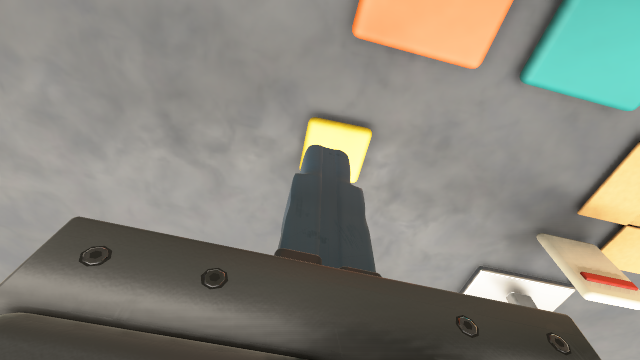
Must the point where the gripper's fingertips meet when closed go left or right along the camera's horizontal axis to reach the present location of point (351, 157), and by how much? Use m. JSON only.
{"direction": "right", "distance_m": 0.023}

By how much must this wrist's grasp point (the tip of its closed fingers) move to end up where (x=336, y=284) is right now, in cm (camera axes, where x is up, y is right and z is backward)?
(-2.8, 0.2, 8.9)

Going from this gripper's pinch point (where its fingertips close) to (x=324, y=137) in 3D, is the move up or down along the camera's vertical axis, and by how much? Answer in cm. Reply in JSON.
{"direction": "up", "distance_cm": 2.5}

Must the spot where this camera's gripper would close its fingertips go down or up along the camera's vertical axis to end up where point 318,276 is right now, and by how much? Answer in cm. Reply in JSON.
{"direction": "down", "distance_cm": 2.7}

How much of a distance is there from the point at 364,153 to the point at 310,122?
0.161ft

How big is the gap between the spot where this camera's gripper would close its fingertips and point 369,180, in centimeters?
12.6

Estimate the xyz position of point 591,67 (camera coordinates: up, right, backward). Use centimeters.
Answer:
(7.3, 17.7, -20.5)

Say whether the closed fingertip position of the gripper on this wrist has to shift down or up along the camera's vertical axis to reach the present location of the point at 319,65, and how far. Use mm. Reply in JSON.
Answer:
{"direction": "up", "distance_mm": 73}

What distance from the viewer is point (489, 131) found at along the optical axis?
24.4cm

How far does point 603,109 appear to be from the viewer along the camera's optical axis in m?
0.232

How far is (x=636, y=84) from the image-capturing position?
0.210 meters

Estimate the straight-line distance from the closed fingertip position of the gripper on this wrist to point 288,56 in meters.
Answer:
0.105

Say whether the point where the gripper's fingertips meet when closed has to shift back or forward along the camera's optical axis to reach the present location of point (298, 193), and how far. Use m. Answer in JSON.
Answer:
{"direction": "back", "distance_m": 0.044}

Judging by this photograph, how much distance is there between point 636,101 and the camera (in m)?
0.216

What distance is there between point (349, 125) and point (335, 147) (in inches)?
0.79

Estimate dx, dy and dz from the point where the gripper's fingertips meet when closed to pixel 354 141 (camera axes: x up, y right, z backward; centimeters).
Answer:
(2.2, 2.5, -8.8)

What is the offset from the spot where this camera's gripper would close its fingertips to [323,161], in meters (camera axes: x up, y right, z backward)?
(0.001, 0.000, 0.018)

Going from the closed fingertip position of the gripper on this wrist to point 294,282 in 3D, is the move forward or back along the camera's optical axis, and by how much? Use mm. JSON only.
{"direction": "back", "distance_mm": 91}

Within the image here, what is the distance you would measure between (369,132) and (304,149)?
0.052 metres

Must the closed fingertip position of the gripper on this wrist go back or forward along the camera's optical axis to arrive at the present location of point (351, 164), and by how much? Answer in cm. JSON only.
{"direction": "forward", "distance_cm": 9.9}
